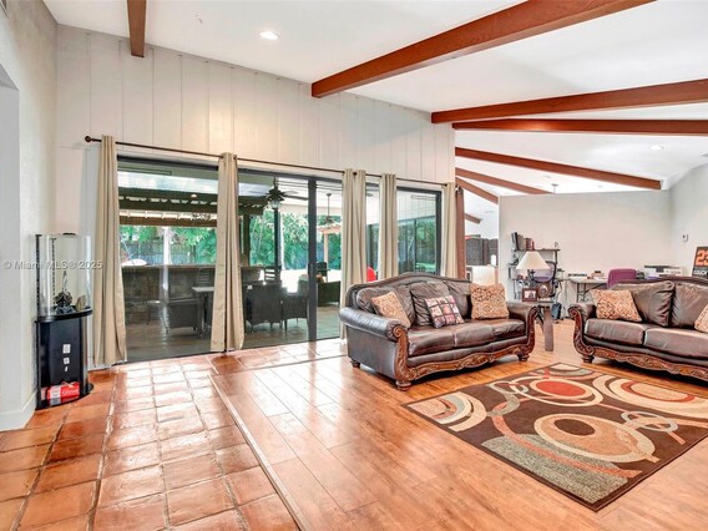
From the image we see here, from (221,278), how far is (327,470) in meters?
2.97

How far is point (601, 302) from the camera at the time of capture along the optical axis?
476cm

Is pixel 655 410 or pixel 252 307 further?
pixel 252 307

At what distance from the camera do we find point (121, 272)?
423cm

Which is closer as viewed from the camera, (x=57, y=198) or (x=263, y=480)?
(x=263, y=480)

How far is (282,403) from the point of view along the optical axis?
3.32 meters

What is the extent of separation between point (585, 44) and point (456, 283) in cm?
283

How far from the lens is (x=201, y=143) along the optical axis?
463 cm

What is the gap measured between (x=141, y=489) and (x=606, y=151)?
8.25m

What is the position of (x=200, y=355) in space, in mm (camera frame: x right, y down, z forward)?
(-1881, 1101, 4725)

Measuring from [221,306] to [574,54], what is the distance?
4696 millimetres

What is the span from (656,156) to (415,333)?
21.1ft

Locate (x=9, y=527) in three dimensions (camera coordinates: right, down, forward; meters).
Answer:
(-1.63, 1.24, 1.80)

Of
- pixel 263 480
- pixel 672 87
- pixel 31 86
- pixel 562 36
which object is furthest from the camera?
pixel 672 87

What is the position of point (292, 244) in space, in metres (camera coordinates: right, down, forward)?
(-0.87, -0.29, 5.44)

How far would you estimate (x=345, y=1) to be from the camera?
3.43 metres

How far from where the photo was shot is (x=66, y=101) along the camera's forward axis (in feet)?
12.9

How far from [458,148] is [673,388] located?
17.9 feet

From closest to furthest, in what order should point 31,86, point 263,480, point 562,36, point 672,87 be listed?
point 263,480
point 31,86
point 562,36
point 672,87

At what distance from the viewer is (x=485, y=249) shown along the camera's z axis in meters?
11.8

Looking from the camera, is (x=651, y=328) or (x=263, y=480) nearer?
(x=263, y=480)

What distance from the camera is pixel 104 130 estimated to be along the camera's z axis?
13.5 ft

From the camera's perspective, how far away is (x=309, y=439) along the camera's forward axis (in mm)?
2685
